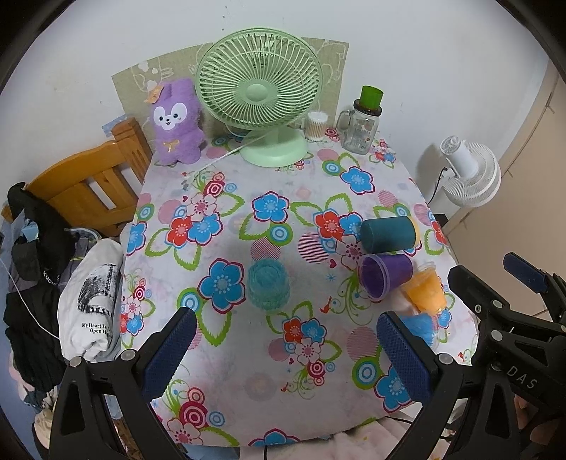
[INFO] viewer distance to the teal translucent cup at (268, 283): 11.1 inches.
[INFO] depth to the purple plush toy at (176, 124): 15.8 inches.
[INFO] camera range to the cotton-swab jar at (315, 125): 19.8 inches.
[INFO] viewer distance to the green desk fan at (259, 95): 11.3 inches.
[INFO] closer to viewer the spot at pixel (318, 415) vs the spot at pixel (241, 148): The spot at pixel (318, 415).
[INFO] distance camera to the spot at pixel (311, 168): 19.3 inches.
